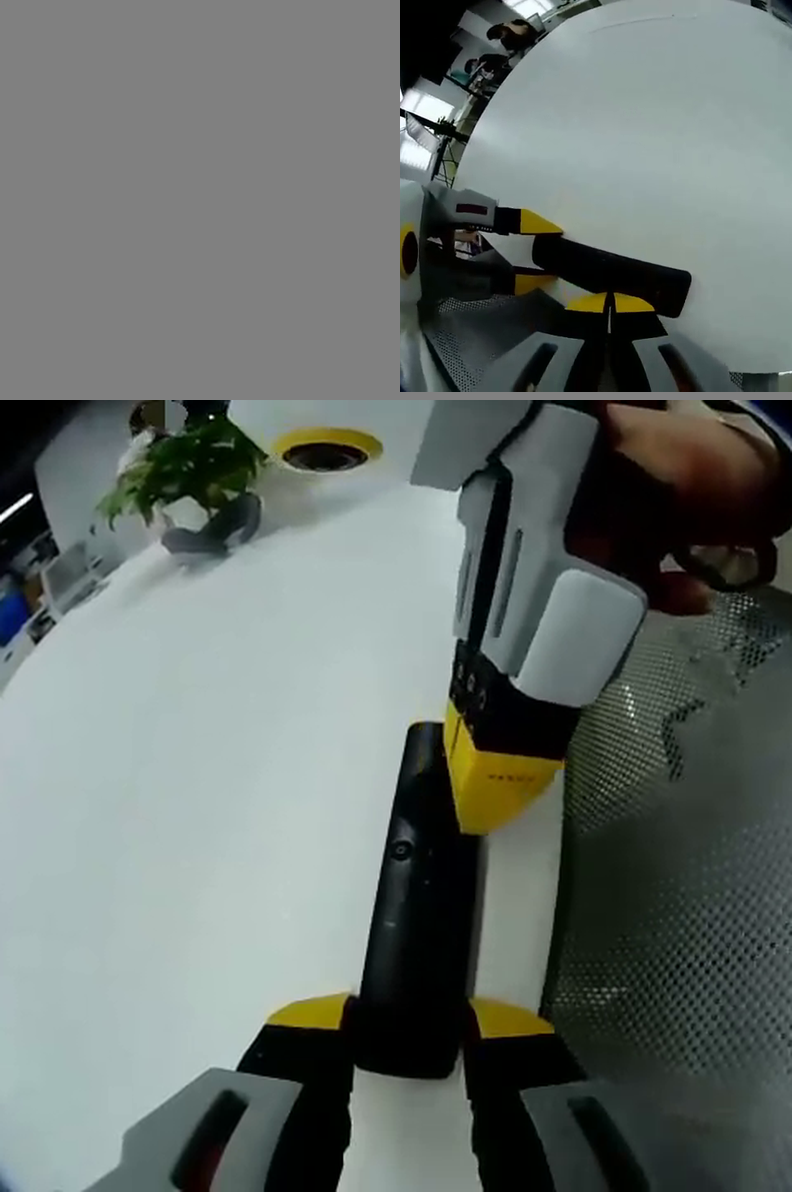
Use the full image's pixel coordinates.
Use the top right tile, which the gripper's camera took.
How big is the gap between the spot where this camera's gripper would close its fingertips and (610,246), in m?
0.03

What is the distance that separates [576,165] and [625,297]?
137 millimetres

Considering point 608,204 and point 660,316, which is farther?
point 608,204

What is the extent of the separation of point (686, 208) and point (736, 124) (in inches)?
3.84

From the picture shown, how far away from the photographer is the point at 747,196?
0.09m

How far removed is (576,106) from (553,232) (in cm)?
16.8

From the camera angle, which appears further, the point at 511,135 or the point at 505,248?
the point at 511,135

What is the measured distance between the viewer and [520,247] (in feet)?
0.65

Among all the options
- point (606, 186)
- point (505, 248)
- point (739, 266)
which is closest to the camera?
point (739, 266)

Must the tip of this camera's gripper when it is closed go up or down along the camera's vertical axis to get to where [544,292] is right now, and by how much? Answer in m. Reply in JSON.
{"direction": "down", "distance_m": 0.039}

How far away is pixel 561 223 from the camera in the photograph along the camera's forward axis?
0.17m

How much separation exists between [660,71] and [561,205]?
205mm

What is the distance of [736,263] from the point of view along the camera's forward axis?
0.09 metres

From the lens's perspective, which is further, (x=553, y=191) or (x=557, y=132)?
(x=557, y=132)

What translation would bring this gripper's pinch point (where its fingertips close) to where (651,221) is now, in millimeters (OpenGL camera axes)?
(24, 46, -8)

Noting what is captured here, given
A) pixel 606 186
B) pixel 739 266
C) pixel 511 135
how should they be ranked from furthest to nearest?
pixel 511 135 → pixel 606 186 → pixel 739 266

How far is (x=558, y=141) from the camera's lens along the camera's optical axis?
210 millimetres

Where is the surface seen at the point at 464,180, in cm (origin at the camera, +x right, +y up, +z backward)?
(-39.3, 5.7, -40.6)

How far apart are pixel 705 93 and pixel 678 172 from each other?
0.10 meters

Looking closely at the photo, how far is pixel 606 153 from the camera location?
0.17 meters

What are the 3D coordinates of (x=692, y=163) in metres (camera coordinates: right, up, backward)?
(0.078, 0.029, -0.124)

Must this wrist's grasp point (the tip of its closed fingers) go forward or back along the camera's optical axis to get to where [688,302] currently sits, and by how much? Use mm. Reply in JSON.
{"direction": "back", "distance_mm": 25}

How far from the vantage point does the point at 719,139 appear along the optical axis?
115 millimetres

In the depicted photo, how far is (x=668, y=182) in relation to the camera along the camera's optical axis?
131mm

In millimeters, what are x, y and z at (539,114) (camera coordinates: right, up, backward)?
(-97, 139, -260)

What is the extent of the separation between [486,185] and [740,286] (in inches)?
15.70

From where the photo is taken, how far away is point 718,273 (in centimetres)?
9.2
